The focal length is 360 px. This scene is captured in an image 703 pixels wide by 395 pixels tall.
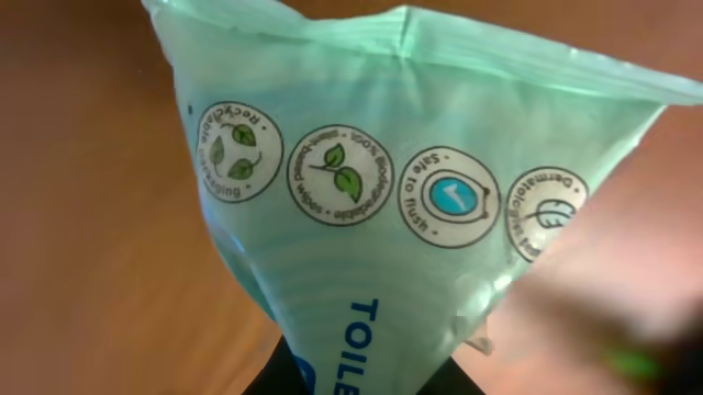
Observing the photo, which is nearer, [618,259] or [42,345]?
[42,345]

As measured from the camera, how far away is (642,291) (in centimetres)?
30.8

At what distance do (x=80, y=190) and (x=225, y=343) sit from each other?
0.510ft

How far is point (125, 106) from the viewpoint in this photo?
0.237 meters

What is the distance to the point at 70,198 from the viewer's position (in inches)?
9.69

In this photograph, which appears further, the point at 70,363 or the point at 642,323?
the point at 642,323

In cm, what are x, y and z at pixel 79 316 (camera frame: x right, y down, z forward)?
(-20.3, 9.1, 26.6)

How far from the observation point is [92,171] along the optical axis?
0.244 meters

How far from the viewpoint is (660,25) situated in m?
0.256

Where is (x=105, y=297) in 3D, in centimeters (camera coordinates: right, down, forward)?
(-18.2, 7.7, 26.5)

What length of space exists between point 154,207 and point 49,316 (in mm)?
118

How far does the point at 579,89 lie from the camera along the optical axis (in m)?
0.220

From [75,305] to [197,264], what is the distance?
96mm

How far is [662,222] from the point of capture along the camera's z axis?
0.965ft

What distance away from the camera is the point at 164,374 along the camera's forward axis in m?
0.284

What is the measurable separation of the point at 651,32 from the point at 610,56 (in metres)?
0.034

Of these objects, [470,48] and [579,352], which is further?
[579,352]

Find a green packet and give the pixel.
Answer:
[406, 165]
